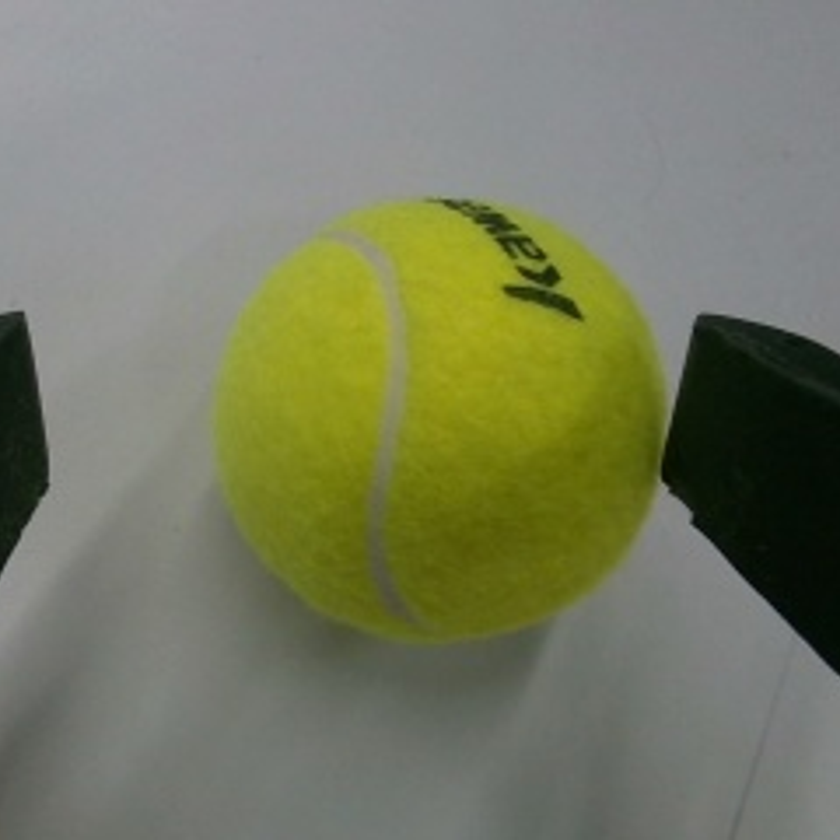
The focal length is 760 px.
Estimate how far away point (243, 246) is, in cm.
16.8
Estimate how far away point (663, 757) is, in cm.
13.5
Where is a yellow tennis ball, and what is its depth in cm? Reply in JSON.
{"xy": [432, 421], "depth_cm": 8.8}
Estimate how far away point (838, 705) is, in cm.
14.6
